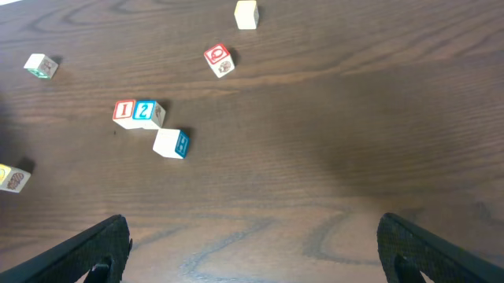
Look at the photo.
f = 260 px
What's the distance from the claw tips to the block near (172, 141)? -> 0.246 metres.
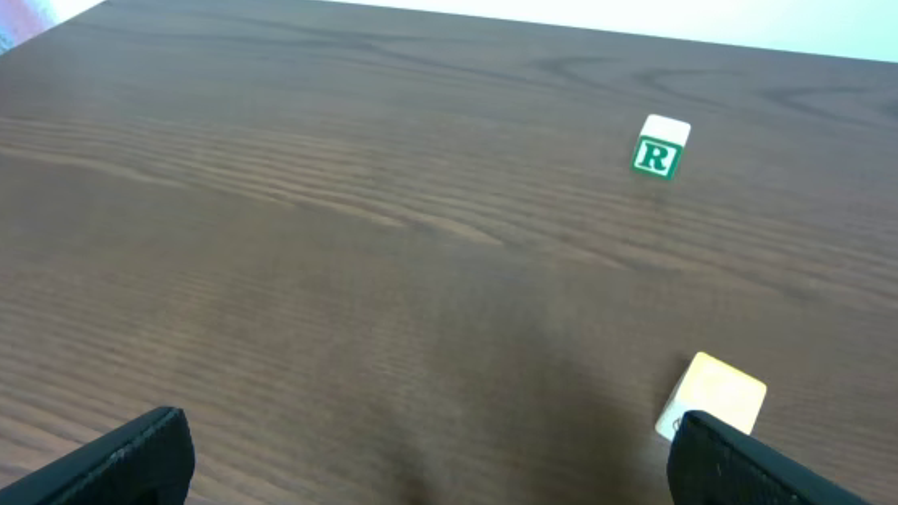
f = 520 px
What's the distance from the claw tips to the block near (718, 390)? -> 0.177 metres.
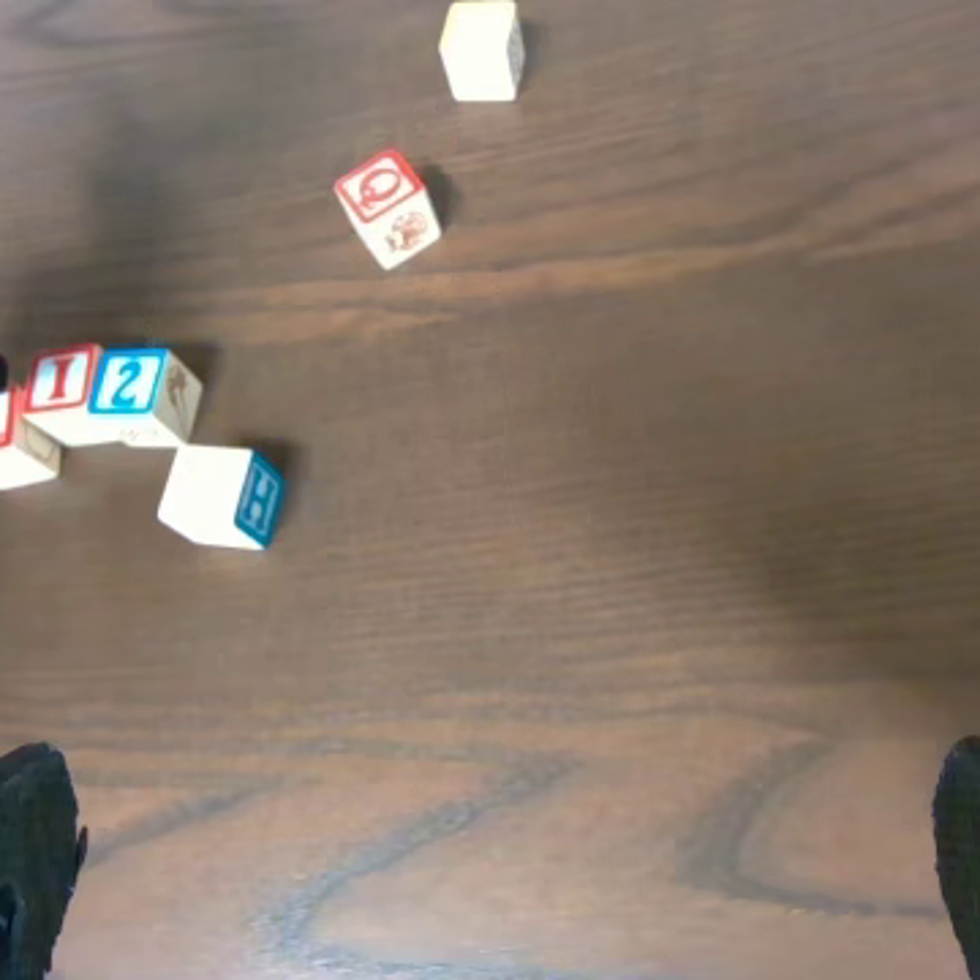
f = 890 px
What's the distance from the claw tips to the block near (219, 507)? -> 0.244 metres.
